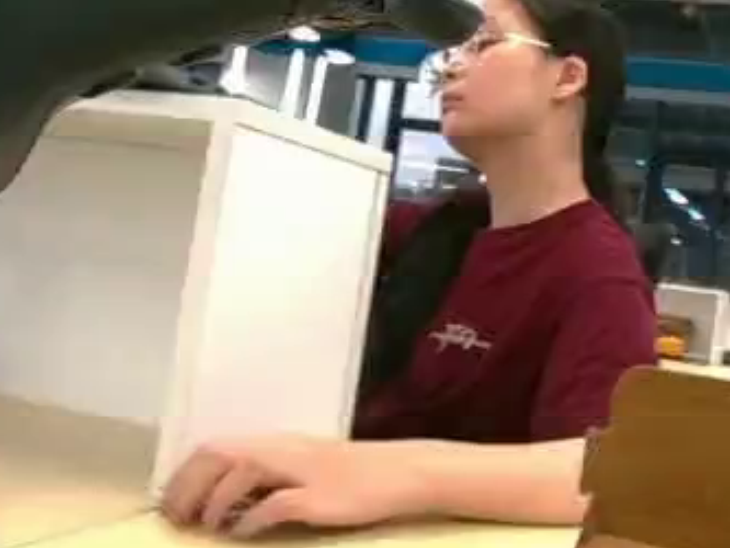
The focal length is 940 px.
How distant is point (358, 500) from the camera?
0.564 metres

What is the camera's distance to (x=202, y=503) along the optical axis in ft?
1.841

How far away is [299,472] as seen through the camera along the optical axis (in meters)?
0.559

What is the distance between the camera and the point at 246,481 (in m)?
0.553

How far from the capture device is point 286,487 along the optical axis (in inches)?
21.95

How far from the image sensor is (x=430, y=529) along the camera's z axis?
59.4cm
